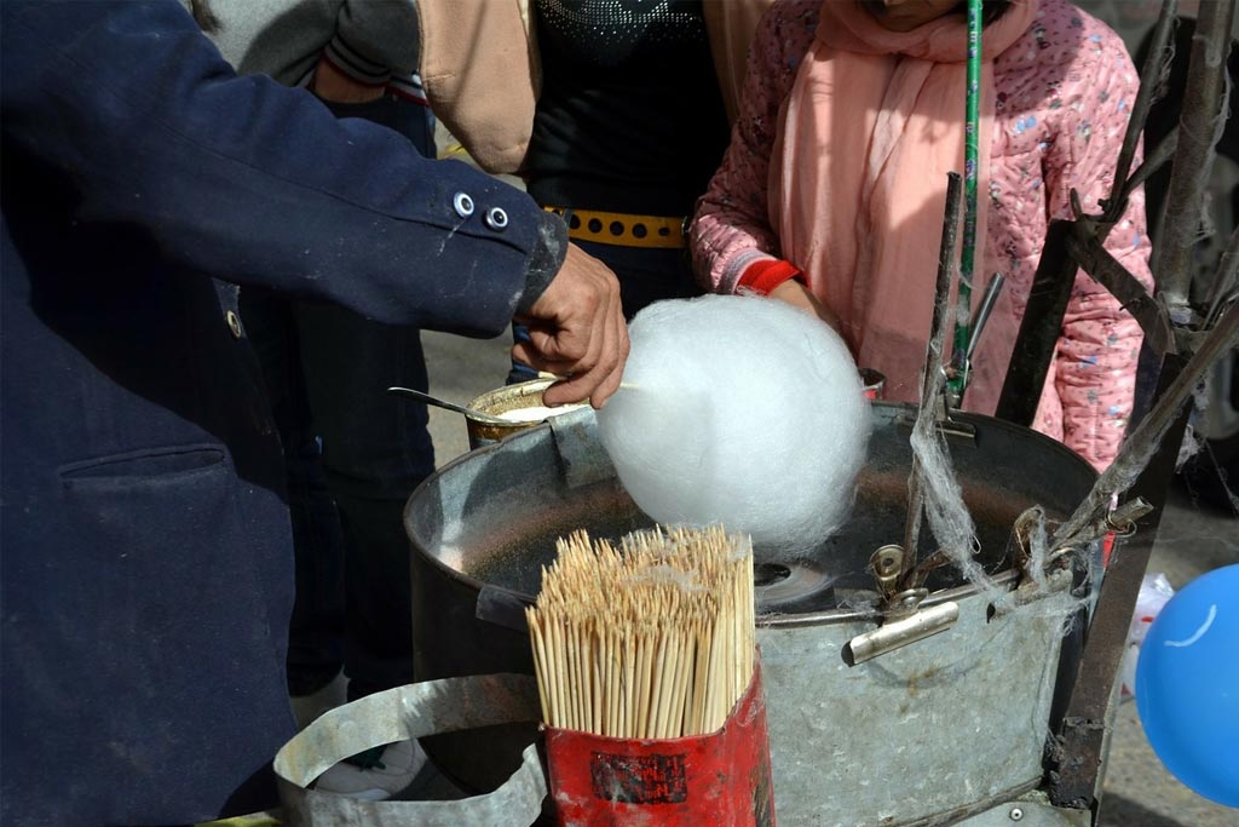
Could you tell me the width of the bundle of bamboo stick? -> 0.5 feet.
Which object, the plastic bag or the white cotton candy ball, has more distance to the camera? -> The plastic bag.
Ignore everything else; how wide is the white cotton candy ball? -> 0.7 feet.
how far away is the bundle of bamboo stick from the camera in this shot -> 3.6 feet.
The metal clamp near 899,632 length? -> 0.3 feet.
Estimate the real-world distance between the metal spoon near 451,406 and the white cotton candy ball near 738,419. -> 0.9 feet.
